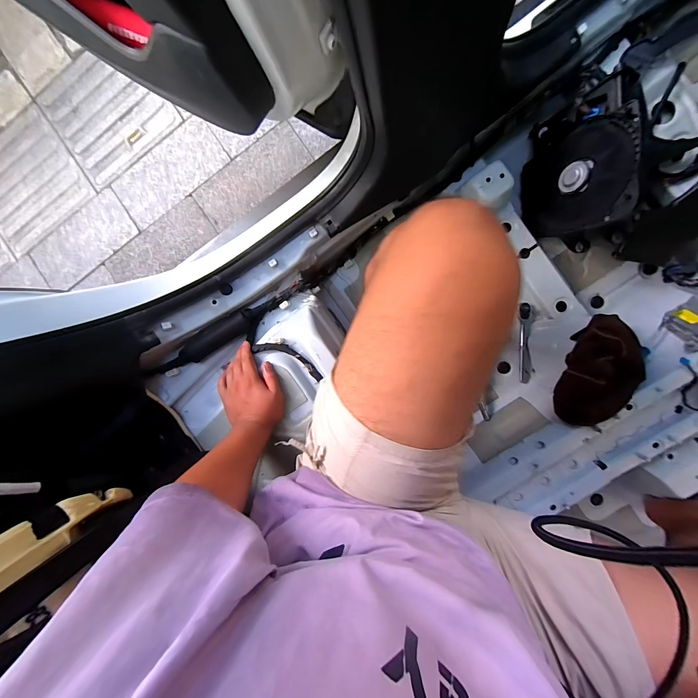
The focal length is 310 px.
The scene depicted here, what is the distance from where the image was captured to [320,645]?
0.20 meters

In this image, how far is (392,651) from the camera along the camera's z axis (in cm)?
20.2

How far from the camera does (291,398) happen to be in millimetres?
600

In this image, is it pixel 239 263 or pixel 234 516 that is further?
pixel 239 263

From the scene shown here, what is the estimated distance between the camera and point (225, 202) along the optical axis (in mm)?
1031

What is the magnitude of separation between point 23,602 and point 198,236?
3.248 feet

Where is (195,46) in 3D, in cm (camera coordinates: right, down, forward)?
(-18.9, -37.1, 38.4)

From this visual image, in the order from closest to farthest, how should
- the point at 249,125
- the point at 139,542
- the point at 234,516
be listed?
the point at 139,542 → the point at 234,516 → the point at 249,125

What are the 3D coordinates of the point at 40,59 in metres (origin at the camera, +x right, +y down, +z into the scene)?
(-1.029, -0.966, 1.043)

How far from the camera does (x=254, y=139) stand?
1.02m

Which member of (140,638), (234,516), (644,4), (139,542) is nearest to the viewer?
(140,638)

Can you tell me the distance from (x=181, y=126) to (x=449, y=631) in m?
1.39

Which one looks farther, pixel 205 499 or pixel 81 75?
pixel 81 75

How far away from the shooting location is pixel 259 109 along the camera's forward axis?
51.5 centimetres

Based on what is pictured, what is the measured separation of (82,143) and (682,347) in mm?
1779

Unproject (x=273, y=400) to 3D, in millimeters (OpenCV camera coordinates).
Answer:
(-137, 94, 571)

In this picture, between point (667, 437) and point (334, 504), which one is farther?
point (667, 437)

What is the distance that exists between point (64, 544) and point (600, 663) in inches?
24.44

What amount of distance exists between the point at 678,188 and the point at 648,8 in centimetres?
36.8

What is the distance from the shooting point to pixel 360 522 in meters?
0.33

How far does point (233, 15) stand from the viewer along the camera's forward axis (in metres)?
0.38

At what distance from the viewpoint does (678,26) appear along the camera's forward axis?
56.5 cm

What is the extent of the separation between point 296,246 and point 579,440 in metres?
0.70
